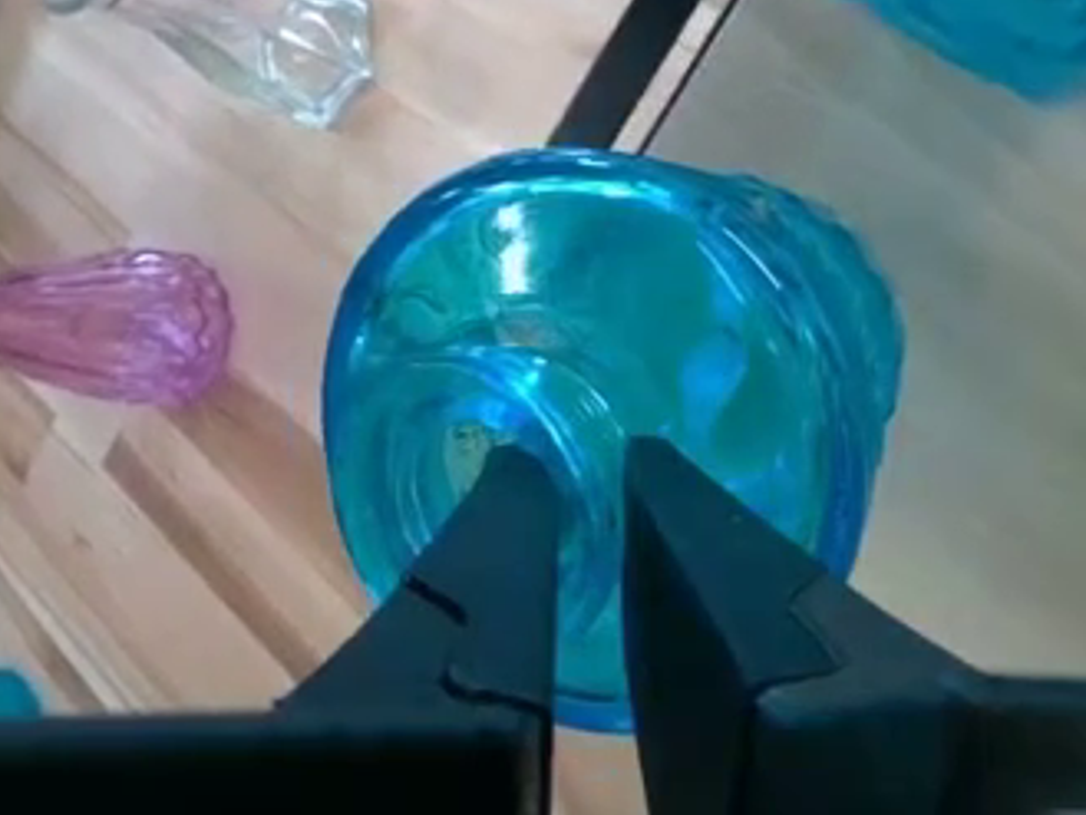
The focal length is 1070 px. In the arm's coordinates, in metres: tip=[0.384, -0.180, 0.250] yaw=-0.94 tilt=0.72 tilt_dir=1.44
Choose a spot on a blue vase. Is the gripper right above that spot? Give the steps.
Blue vase: at (741, 344)
Where the gripper would land: (969, 449)
Error right in the image ≈ 0.012 m (measured parallel to the ground, though from here the point appears left of the landing spot)
Error up in the image ≈ 0.015 m
Image right, in the arm's axes = (cos(yaw), sin(yaw)) = (cos(-0.94), sin(-0.94)) = (0.590, -0.808)
Image up, in the arm's axes = (-sin(yaw), cos(yaw)) = (0.808, 0.590)
Move = error right * image right + error up * image up = 0.012 * (0.590, -0.808) + 0.015 * (0.808, 0.590) = (0.019, -0.001) m
Target = tip + move = (0.384, -0.180) + (0.019, -0.001) = (0.403, -0.181) m
Length of the move = sqrt(0.019^2 + (-0.001)^2) = 0.019 m
Lined up (within 0.02 m)? 0.019 < 0.02, so yes
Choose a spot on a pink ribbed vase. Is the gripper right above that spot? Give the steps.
Pink ribbed vase: at (103, 325)
Where the gripper would land: (969, 449)
Error right in the image ≈ -0.308 m
Error up in the image ≈ 0.048 m
Image right, in the arm's axes = (cos(yaw), sin(yaw)) = (cos(-0.94), sin(-0.94)) = (0.590, -0.808)
Image up, in the arm's axes = (-sin(yaw), cos(yaw)) = (0.808, 0.590)
Move = error right * image right + error up * image up = -0.308 * (0.590, -0.808) + 0.048 * (0.808, 0.590) = (-0.143, 0.277) m
Target = tip + move = (0.384, -0.180) + (-0.143, 0.277) = (0.241, 0.097) m
Length of the move = sqrt((-0.143)^2 + 0.277^2) = 0.312 m
Lined up (within 0.02 m)? 0.312 >= 0.02, so no
